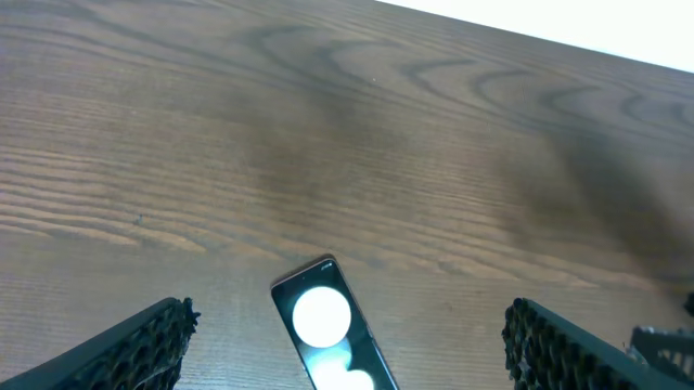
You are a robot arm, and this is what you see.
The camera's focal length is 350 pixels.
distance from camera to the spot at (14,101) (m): 0.343
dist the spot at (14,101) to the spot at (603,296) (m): 0.670
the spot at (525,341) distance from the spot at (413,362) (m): 0.291
